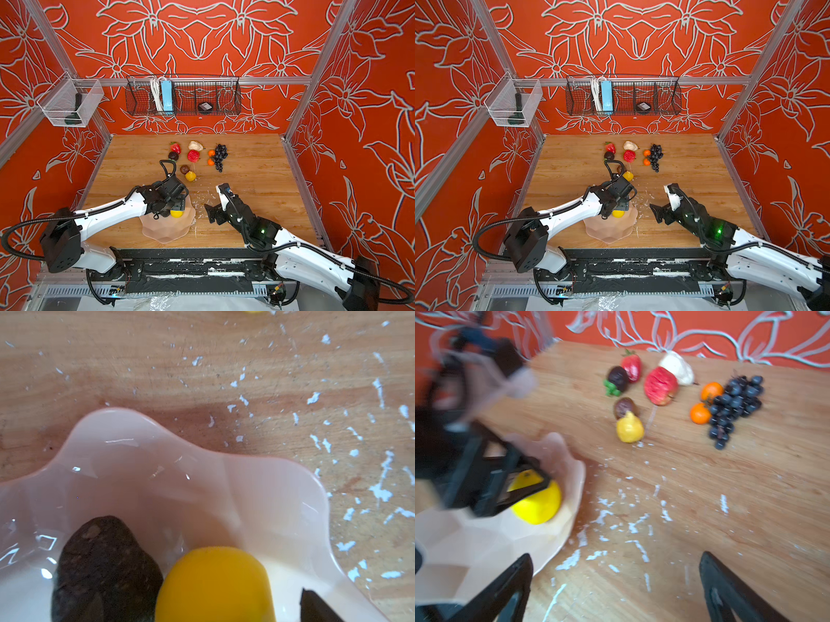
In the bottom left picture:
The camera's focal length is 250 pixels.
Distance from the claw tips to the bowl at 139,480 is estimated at 7.4 cm.
